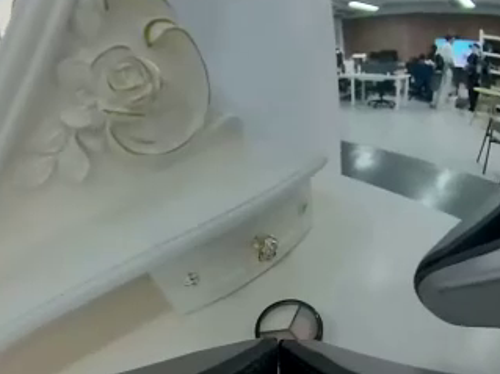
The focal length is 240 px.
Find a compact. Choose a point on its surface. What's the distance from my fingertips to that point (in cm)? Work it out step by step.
Where the fingertips would meet: at (293, 330), depth ≈ 11.0 cm
Compact: at (287, 323), depth ≈ 17.5 cm
Ahead = object depth − fingertip depth = 17.5 − 11.0 = 6.5 cm
Right of the fingertips ≈ 0.0 cm
Down from the fingertips ≈ 2.5 cm
Total distance = √(ahead² + right² + down²) = √(6.5² + 0.0² + 2.5²) = 7.0 cm
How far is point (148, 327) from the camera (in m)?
0.189
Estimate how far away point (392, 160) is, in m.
2.362
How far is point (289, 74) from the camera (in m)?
0.347
